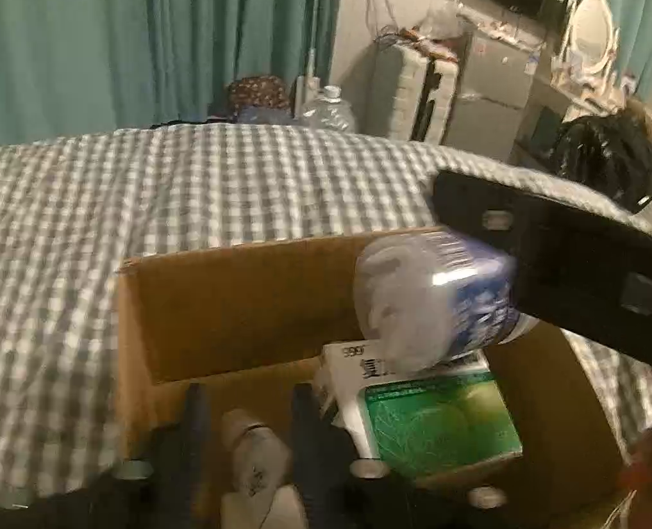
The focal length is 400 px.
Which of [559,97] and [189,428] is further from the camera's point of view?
[559,97]

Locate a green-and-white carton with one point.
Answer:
[442,421]

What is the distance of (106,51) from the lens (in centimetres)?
103.5

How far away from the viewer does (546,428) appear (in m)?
0.19

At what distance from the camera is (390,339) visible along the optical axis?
16.0cm

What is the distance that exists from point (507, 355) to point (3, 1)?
1.02 m

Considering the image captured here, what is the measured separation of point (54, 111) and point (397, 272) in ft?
3.52

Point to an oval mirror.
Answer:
(592, 24)

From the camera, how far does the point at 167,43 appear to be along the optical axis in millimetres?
1643

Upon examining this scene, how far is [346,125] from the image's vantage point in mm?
1485

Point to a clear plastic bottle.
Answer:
(435, 298)

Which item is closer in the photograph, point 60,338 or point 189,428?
point 189,428

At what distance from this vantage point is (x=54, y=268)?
268 millimetres

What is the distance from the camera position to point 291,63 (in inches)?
75.50

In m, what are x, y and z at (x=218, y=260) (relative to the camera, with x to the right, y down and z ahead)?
(-0.049, -0.002, 0.175)

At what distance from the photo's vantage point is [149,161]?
0.39m

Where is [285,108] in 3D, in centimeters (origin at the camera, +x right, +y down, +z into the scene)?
(-18.0, -80.1, 191.1)

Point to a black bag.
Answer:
[609,157]

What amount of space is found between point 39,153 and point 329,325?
0.42m

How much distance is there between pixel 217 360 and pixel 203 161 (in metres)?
0.25

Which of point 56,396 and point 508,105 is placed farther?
point 508,105

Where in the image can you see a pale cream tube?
(258, 472)
